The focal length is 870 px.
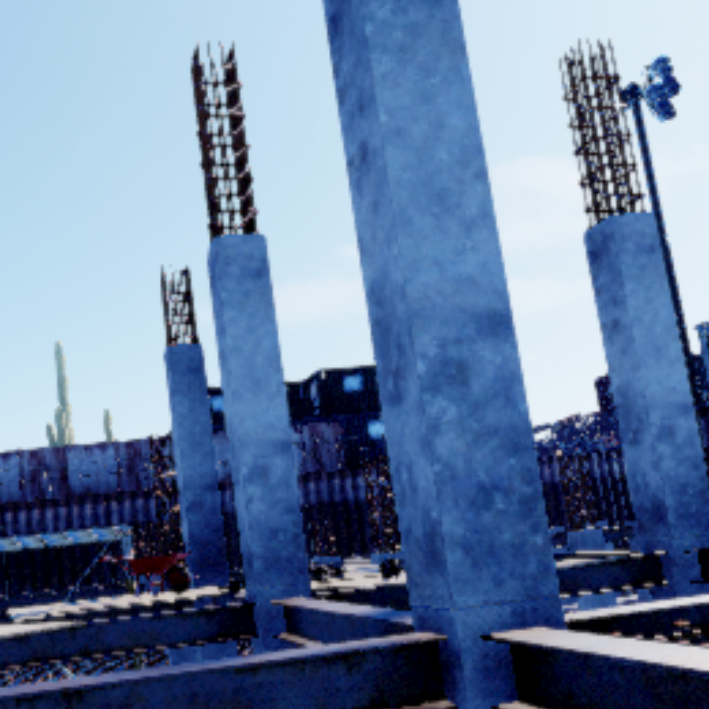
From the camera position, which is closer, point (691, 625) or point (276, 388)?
point (691, 625)

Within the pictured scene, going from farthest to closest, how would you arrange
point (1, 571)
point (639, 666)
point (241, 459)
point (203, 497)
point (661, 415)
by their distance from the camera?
point (1, 571) → point (203, 497) → point (661, 415) → point (241, 459) → point (639, 666)

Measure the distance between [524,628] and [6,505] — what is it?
99.1ft

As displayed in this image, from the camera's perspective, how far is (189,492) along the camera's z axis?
46.4ft

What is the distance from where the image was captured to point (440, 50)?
17.8ft

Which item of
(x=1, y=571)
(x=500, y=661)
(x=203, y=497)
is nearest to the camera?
(x=500, y=661)

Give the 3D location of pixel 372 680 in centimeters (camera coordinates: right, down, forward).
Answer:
(7, 176, 467)

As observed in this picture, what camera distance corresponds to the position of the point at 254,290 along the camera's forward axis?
10025mm

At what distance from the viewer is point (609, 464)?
44140 millimetres

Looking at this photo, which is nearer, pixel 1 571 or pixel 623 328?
pixel 623 328

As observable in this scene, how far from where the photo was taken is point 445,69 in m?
5.40

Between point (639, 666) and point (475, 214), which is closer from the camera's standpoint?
point (639, 666)

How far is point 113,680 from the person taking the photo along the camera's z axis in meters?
4.13

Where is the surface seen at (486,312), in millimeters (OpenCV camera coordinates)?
(686, -216, 5097)

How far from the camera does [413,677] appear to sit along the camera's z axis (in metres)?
4.75

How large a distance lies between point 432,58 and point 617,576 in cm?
749

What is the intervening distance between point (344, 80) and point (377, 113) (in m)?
0.61

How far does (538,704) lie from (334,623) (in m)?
3.37

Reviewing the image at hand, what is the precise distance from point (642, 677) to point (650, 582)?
307 inches

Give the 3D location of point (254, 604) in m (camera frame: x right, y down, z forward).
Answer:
(-1.12, 2.73, 9.29)

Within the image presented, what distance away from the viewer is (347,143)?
18.7 ft

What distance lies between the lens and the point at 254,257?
10.1 metres

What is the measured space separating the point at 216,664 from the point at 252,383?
5.51 metres
